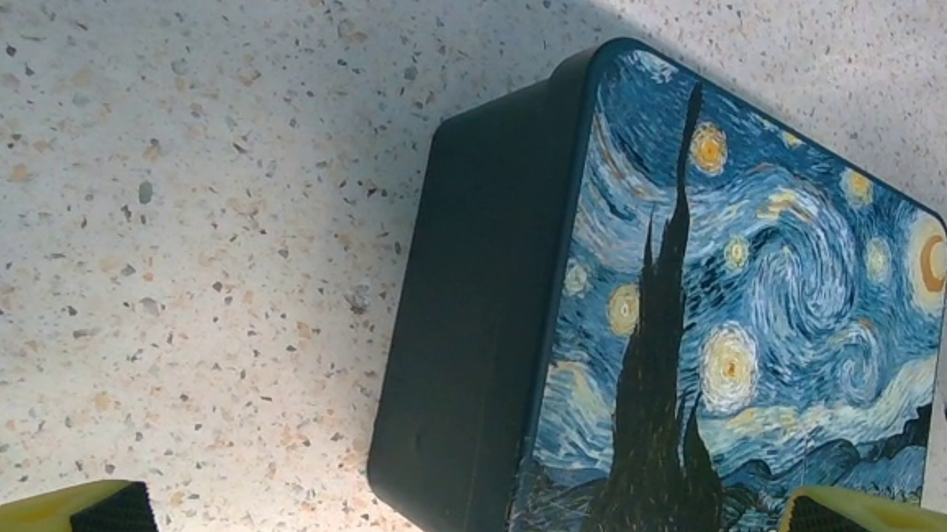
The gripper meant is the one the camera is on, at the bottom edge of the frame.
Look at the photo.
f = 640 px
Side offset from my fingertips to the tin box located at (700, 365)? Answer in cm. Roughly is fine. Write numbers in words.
right by six centimetres
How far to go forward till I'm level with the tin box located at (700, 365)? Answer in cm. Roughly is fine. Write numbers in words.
six centimetres
